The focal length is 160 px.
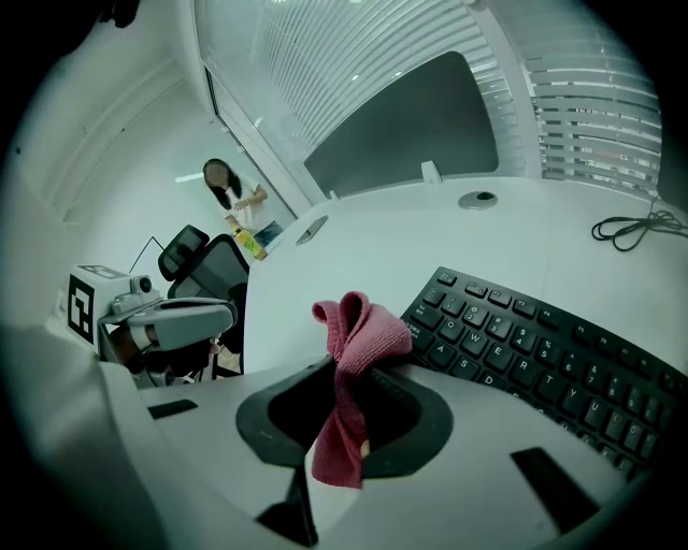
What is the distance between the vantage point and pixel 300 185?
1.042m

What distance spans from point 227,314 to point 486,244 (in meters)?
0.294

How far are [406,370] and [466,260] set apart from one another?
0.505 ft

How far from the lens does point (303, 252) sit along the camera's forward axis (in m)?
0.485

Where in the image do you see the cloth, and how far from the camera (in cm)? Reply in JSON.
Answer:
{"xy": [349, 356], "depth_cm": 8.9}

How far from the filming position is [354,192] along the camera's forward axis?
0.632m

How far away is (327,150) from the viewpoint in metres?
0.528

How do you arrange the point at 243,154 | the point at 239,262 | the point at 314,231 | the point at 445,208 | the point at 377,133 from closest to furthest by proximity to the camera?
the point at 445,208
the point at 377,133
the point at 314,231
the point at 239,262
the point at 243,154

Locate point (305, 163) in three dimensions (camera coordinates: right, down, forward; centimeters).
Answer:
(-20.5, -56.2, 69.9)

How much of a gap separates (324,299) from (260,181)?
2051 mm

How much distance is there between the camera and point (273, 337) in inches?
10.43

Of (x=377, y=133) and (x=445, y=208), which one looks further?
(x=377, y=133)

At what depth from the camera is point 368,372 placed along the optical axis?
3.29 inches

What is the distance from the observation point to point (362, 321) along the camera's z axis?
101mm

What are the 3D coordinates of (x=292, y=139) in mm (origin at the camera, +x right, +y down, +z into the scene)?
(-284, -725, 679)

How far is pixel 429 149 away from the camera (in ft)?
0.952

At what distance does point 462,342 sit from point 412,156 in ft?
1.407

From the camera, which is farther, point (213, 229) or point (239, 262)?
point (213, 229)
